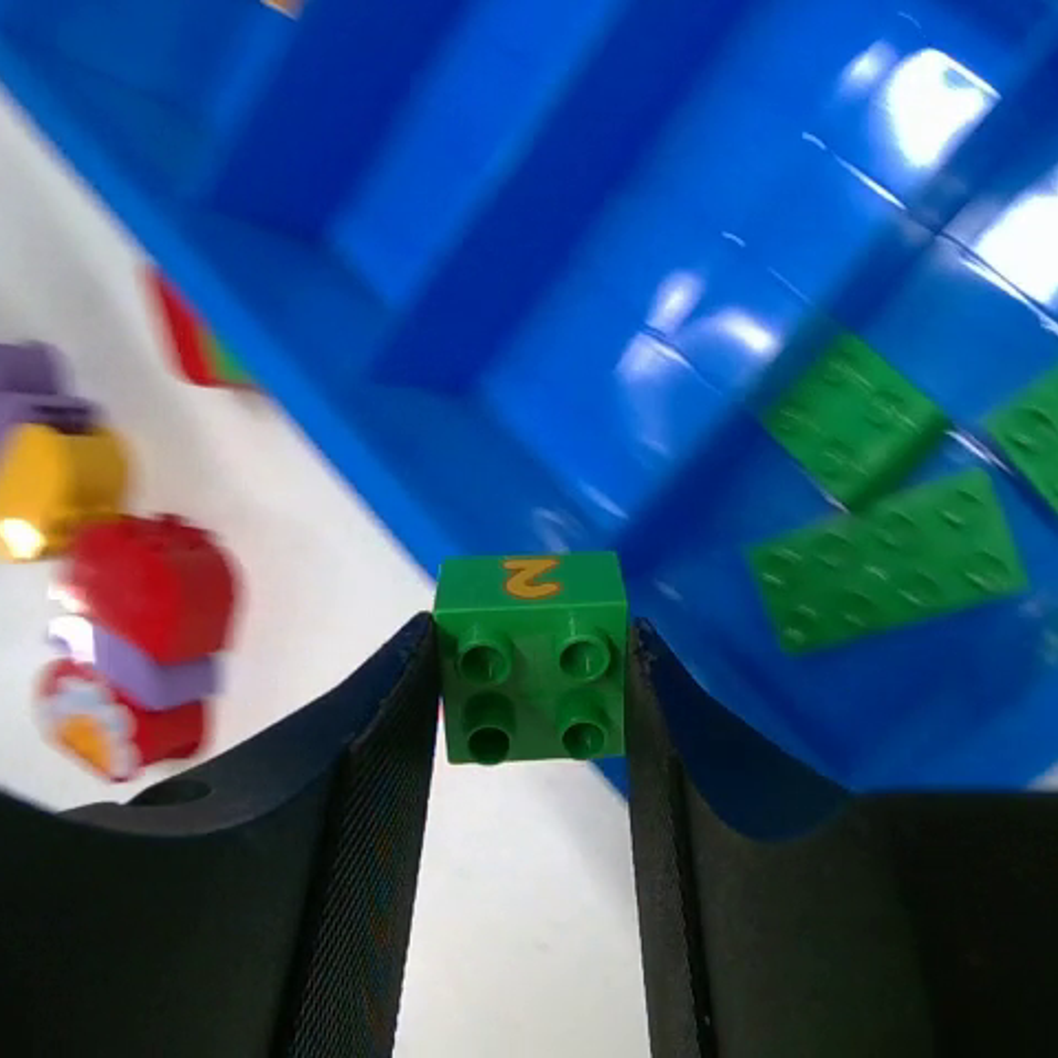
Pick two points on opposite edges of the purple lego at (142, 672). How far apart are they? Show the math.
True size ≈ 4.6 cm
Opposite edges: (94, 660), (214, 690)
Size in pixels = √((214 − 94)² + (690 − 660)²) = 124 px
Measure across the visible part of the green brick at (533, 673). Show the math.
True size ≈ 3.4 cm
Opposite edges: (528, 557), (538, 759)
Size in pixels = √((538 − 528)² + (759 − 557)²) = 202 px
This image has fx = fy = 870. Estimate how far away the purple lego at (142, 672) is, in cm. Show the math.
Distance = focal length × true size / size in pixels = 870 × 4.6 / 124 = 32.3 cm
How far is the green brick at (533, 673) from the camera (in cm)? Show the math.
Distance = focal length × true size / size in pixels = 870 × 3.4 / 202 = 14.6 cm
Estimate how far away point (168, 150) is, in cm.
26.9
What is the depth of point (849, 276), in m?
0.205
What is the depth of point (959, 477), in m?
0.213
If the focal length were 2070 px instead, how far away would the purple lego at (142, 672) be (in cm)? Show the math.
Distance = focal length × true size / size in pixels = 2070 × 4.6 / 124 = 76.8 cm
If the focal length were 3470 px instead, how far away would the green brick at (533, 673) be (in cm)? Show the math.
Distance = focal length × true size / size in pixels = 3470 × 3.4 / 202 = 58.4 cm
